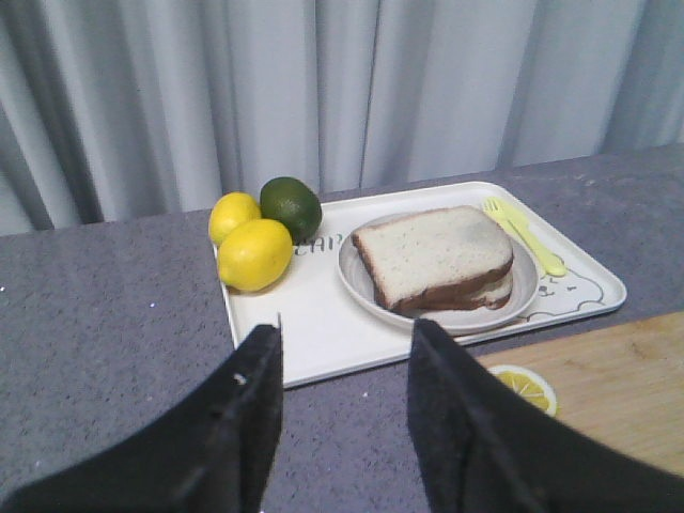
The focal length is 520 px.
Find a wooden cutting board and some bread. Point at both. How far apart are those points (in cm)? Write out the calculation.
Wooden cutting board: pixel (616, 378), depth: about 40.2 cm
Bread: pixel (440, 259), depth: about 47.9 cm
Gap in the image plane: about 14.7 cm
Depth gap = 47.9 - 40.2 = 7.7 cm
Straight-line distance = sqrt(gap in the image plane^2 + depth gap^2) = sqrt(14.7^2 + 7.7^2) = 16.6 cm
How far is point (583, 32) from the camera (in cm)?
74.1
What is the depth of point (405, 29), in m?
0.638
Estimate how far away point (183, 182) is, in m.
0.644
